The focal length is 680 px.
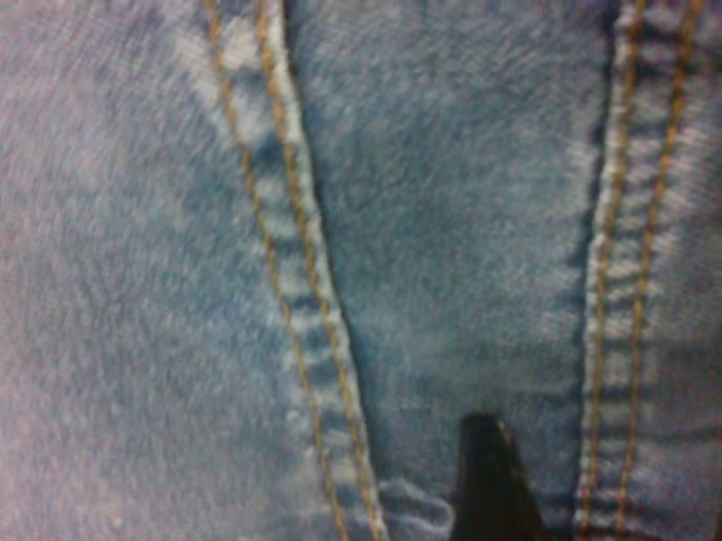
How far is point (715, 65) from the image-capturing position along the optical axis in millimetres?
94
